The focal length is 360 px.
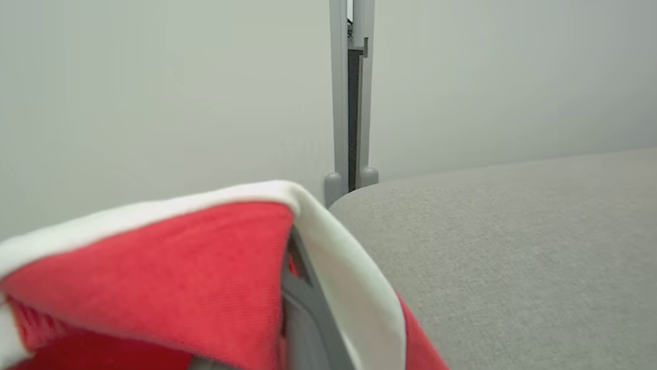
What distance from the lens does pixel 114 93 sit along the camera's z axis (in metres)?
0.597

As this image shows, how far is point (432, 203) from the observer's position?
0.433 metres

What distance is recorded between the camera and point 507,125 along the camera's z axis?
814 millimetres

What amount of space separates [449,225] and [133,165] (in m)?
0.583

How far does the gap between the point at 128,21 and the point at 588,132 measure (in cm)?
96.1

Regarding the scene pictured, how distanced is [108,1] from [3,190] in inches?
16.89

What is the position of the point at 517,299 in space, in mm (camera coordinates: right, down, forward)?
(146, 90, 292)

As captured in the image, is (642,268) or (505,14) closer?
(642,268)

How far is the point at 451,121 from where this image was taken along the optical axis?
30.79 inches

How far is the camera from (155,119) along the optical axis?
63.5 centimetres

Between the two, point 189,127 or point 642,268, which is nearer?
point 642,268

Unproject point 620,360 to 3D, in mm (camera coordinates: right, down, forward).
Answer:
(188, 113, 240)

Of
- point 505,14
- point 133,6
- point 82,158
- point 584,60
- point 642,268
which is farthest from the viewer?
point 584,60

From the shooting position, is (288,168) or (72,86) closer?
(72,86)

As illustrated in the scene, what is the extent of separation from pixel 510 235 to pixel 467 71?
0.465m

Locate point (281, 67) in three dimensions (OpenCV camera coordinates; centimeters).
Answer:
(-8.8, -21.1, 65.4)

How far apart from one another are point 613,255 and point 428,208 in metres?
0.166

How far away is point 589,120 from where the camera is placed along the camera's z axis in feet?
2.795

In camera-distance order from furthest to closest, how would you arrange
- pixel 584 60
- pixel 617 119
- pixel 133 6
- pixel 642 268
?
1. pixel 617 119
2. pixel 584 60
3. pixel 133 6
4. pixel 642 268

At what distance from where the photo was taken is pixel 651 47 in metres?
0.794

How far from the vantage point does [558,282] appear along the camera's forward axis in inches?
11.97

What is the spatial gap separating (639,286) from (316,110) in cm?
53.7

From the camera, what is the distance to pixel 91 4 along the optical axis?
53.3 cm
